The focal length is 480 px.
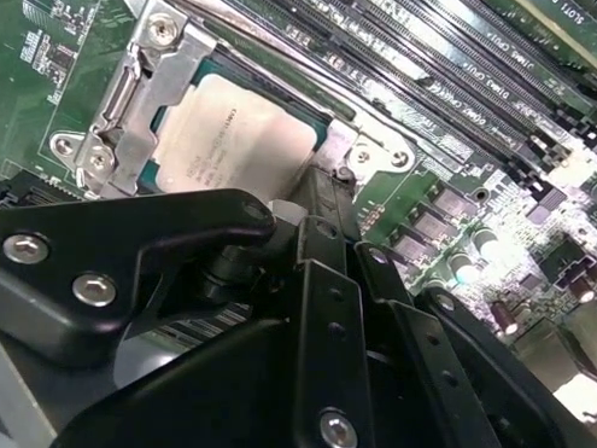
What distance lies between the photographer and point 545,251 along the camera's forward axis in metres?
0.178

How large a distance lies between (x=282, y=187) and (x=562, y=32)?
95 mm

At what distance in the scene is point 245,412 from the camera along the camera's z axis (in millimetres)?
70

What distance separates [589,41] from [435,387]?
4.62 inches

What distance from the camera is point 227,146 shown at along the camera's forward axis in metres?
0.149

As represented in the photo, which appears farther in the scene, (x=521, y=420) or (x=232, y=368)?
(x=521, y=420)

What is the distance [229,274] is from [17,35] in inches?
3.94

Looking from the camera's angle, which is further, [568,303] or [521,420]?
[568,303]

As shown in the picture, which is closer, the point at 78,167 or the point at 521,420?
the point at 521,420

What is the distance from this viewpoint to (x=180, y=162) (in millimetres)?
151

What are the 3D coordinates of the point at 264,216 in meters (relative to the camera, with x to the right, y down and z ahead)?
(-0.008, -0.002, 0.117)

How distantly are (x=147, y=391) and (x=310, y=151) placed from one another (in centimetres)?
10.0

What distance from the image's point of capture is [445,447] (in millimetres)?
72

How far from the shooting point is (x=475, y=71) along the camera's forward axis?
0.472 feet

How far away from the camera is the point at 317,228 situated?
129mm

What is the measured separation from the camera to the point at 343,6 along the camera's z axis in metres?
0.134

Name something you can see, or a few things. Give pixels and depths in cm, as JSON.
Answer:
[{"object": "cpu", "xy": [224, 135], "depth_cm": 14.7}]

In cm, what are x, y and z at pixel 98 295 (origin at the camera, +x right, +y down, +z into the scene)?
(-3.1, 1.1, 7.2)
